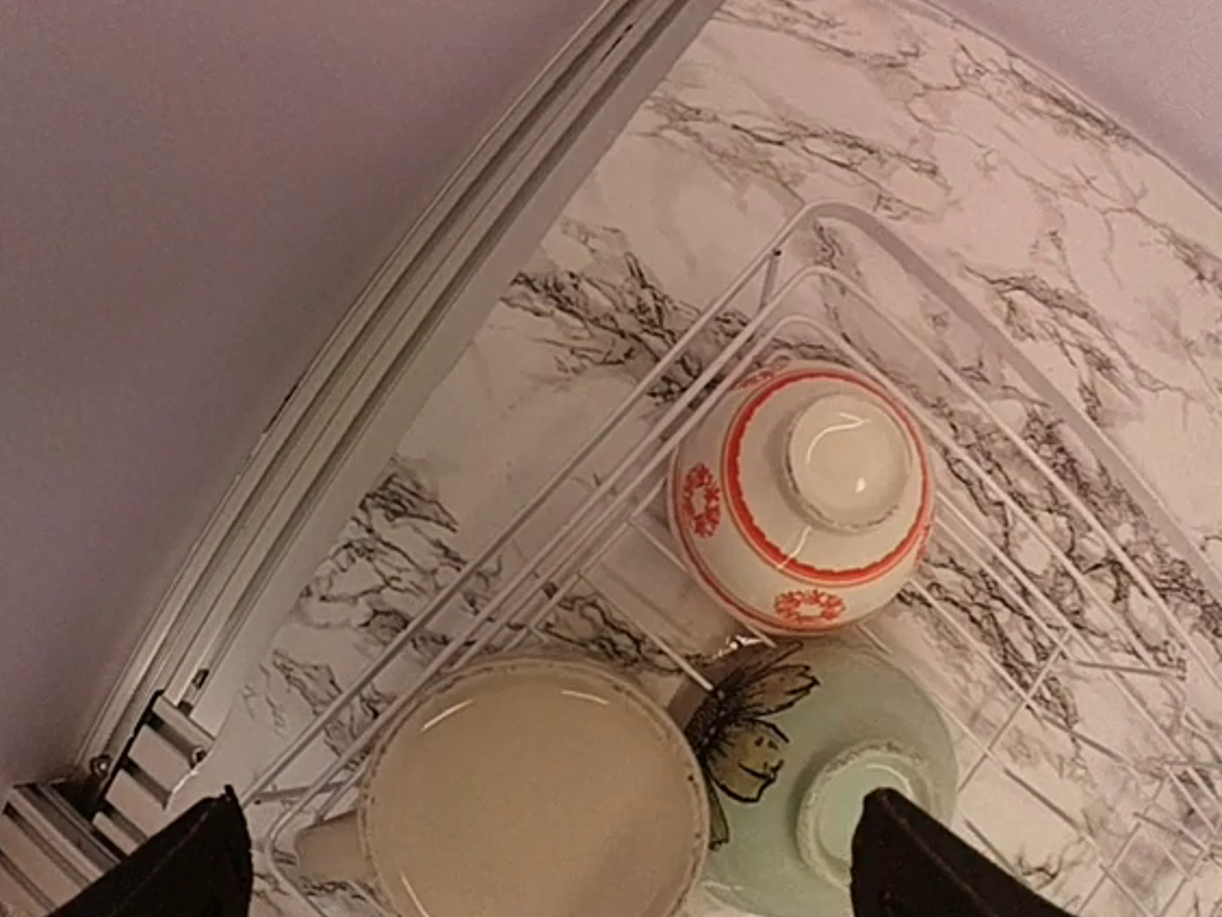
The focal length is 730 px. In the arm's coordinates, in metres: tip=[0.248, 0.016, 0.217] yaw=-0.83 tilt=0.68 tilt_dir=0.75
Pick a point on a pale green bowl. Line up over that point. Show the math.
Pale green bowl: pixel (815, 722)
Spot straight below the gripper: (553, 785)
Offset right in the picture ≈ 0.089 m
Offset up in the picture ≈ -0.001 m
Picture right, in the arm's axes = (cos(yaw), sin(yaw)) = (cos(-0.83), sin(-0.83)) = (0.675, -0.738)
Picture up, in the arm's axes = (-sin(yaw), cos(yaw)) = (0.738, 0.675)
Move = offset right × picture right + offset up × picture up = 0.089 × (0.675, -0.738) + (-0.001) × (0.738, 0.675) = (0.059, -0.066) m
Target = tip + move = (0.248, 0.016) + (0.059, -0.066) = (0.307, -0.050) m
Length of the move = √(0.059² + (-0.066)²) = 0.089 m
Lined up already (within 0.02 m)? 0.089 ≥ 0.02, so no
